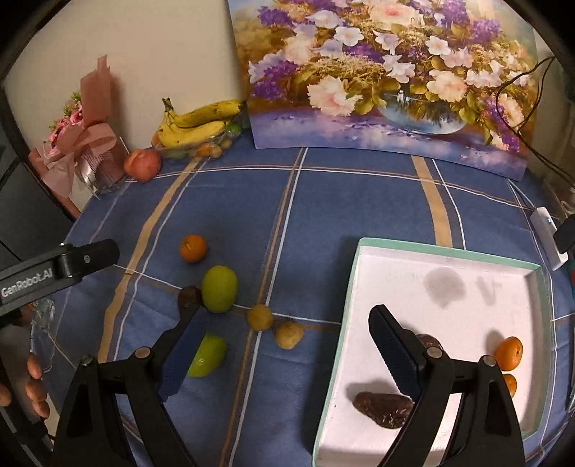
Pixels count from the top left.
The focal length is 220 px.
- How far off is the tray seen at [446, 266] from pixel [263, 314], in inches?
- 8.4 inches
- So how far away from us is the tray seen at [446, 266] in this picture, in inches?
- 8.2 inches
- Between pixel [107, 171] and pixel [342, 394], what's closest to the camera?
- pixel [342, 394]
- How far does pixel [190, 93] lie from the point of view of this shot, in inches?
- 14.8 inches
